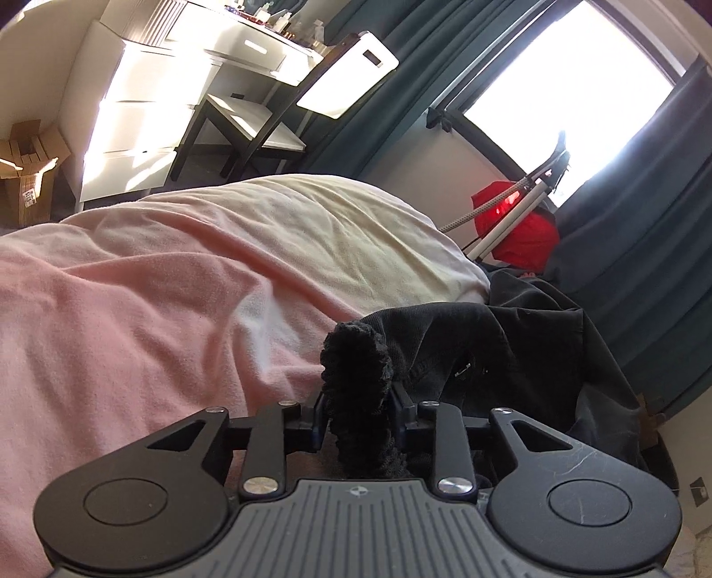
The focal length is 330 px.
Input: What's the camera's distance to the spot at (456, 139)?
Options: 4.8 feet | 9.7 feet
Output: 4.8 feet
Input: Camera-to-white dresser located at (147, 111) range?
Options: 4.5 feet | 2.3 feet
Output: 2.3 feet
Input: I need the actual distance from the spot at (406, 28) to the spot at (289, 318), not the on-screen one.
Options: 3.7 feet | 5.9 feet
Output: 5.9 feet
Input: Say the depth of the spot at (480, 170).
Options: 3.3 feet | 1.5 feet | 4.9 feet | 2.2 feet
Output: 4.9 feet
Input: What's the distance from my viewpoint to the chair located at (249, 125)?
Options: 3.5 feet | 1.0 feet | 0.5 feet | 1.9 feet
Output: 3.5 feet
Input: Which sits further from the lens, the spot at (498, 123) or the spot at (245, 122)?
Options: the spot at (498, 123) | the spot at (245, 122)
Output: the spot at (498, 123)
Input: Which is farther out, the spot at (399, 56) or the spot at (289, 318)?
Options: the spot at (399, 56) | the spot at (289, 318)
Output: the spot at (399, 56)
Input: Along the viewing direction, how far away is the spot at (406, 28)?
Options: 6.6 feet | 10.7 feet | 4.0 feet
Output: 4.0 feet
